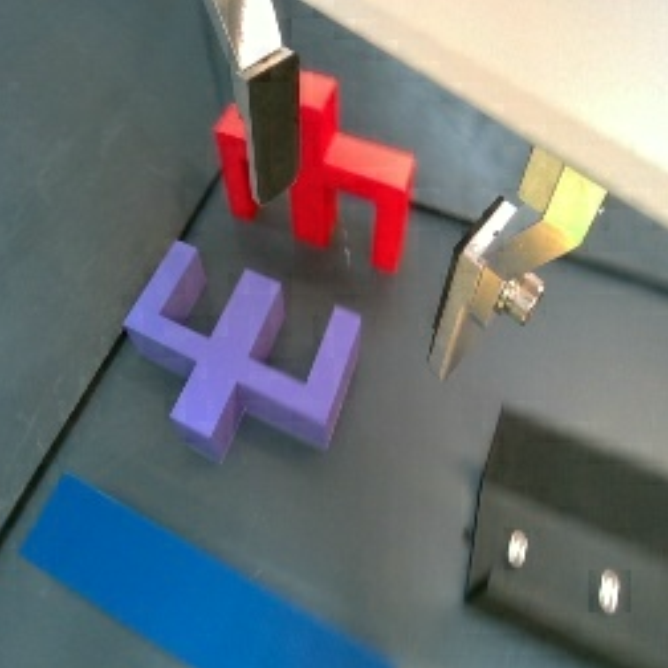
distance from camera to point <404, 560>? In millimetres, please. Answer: 250 millimetres
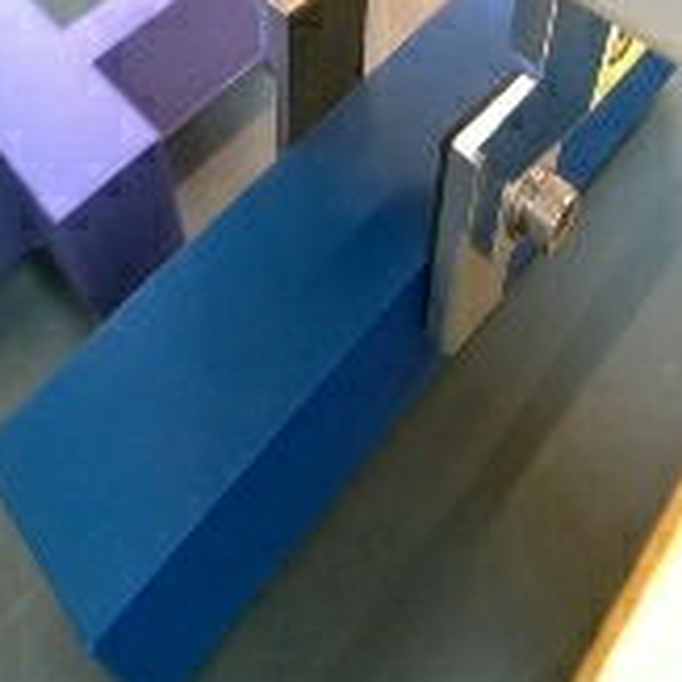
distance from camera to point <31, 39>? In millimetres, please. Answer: 184 millimetres
